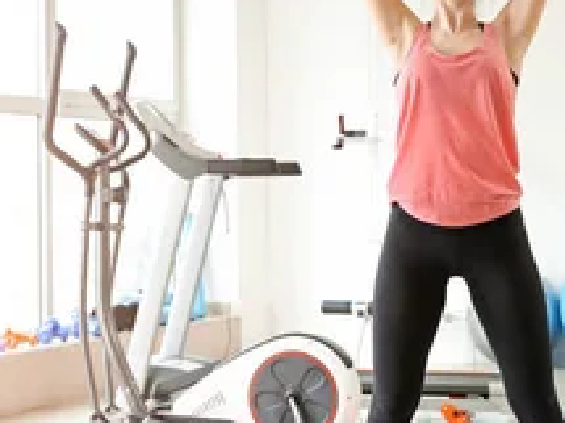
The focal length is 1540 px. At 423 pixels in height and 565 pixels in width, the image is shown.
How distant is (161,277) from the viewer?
15.5ft

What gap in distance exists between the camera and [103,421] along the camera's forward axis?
15.4ft

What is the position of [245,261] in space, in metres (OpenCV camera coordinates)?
(-0.19, 0.26, 8.03)

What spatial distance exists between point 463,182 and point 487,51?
27cm

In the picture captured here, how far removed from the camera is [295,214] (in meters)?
8.22

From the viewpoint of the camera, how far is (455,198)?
110 inches

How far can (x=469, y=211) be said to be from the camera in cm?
281

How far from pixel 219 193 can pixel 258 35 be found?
3.54 m

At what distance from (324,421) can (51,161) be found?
2945mm

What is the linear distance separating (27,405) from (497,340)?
3.74 m

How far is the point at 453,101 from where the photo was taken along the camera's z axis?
283cm

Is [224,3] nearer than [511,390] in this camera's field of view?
No

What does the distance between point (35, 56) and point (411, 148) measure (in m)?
4.27

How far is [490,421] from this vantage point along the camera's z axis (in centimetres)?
574

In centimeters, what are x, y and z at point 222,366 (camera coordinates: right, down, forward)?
(-18, 46, 464)

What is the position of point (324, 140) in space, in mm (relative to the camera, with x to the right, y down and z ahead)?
(222, -376, 8143)

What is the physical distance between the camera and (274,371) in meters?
4.54

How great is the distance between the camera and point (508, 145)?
286cm

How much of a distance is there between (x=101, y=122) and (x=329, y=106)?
1328 millimetres
